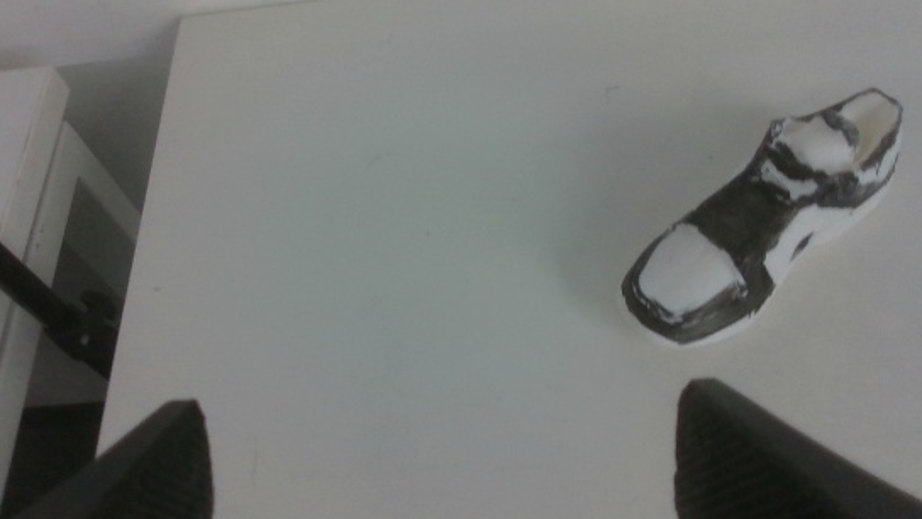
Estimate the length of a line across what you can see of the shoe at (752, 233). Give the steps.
Actual span ≈ 15.9 cm
Endpoints: (654, 332), (889, 97)
Span in pixels = √((889 - 654)² + (332 - 97)²) = 332 px
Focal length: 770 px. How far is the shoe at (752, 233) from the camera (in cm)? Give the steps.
Depth = focal length · actual span / span in pixels = 770 · 15.9 / 332 = 36.9 cm
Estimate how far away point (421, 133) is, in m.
0.48
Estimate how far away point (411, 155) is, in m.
0.47
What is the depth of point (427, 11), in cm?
54.3
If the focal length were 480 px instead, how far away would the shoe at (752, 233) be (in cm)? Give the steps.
Depth = focal length · actual span / span in pixels = 480 · 15.9 / 332 = 23.0 cm
